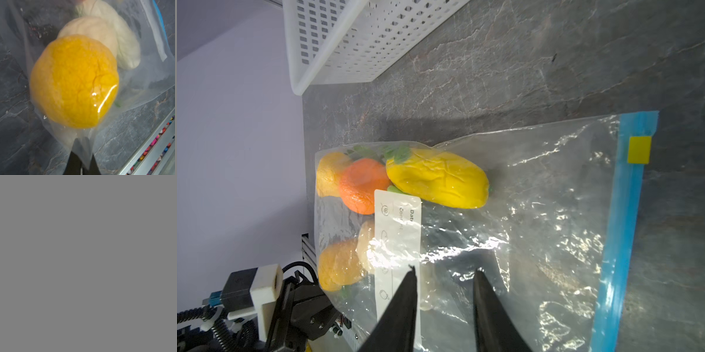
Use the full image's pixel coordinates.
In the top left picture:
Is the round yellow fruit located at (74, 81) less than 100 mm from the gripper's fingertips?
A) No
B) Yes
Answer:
B) Yes
